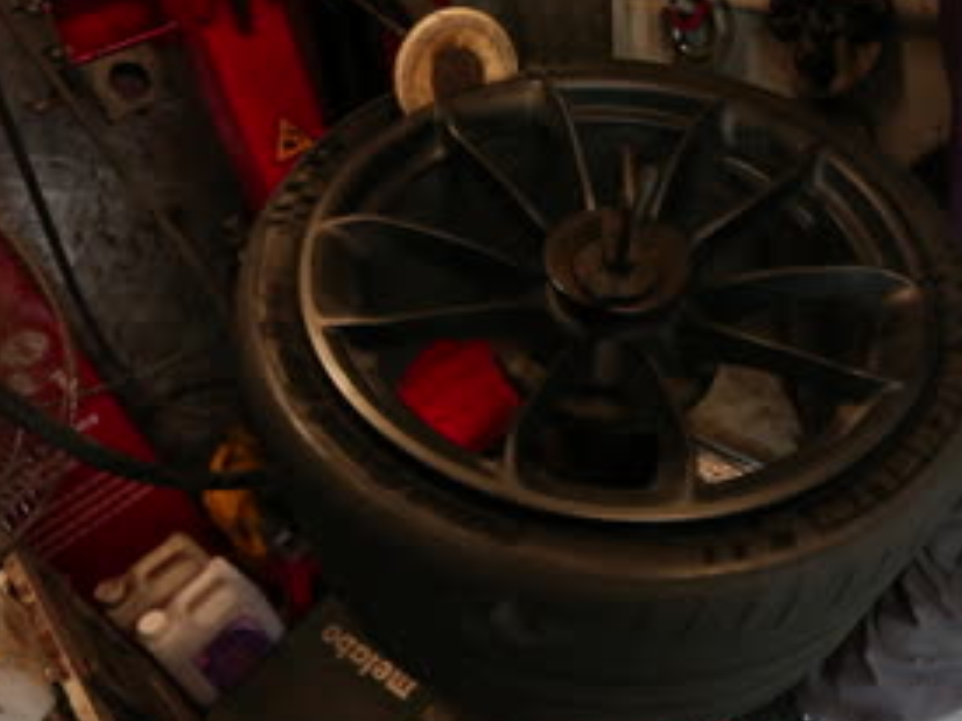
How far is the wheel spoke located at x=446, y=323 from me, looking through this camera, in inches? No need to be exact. The depth is 36 in.
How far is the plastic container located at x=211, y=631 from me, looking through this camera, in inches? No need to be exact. The depth is 55 in.
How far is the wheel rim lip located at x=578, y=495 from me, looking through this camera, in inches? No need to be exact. The depth is 31 in.
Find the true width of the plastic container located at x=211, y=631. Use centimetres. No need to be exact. Close to 13 cm.
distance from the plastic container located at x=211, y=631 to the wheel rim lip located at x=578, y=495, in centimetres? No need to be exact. About 80 cm, straight-line.
